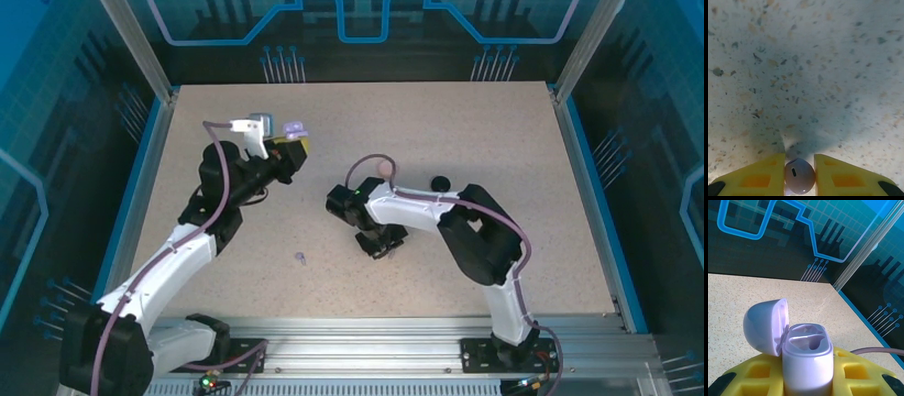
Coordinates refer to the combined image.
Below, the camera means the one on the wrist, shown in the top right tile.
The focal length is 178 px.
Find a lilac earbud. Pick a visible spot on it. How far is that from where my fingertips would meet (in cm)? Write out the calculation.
Where the fingertips would meet: at (800, 162), depth ≈ 9.3 cm
Lilac earbud: at (799, 176), depth ≈ 8.3 cm
Ahead = object depth − fingertip depth = 8.3 − 9.3 = -1.0 cm
Right of the fingertips ≈ 0.0 cm
Down from the fingertips ≈ 0.3 cm
Straight-line distance = √(ahead² + right² + down²) = √((-1.0)² + 0.0² + 0.3²) = 1.0 cm
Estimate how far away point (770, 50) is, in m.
0.068
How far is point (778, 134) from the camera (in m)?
0.087
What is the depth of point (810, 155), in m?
0.101
